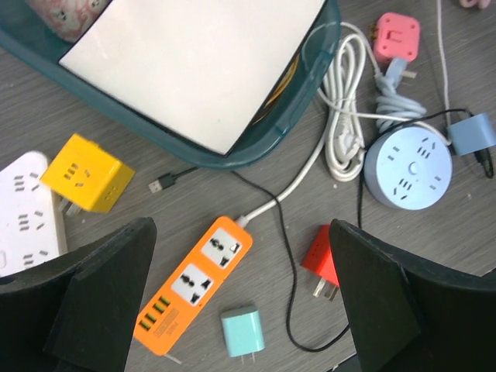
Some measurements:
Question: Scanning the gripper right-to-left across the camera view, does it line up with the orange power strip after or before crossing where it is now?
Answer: after

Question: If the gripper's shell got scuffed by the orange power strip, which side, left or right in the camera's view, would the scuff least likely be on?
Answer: right

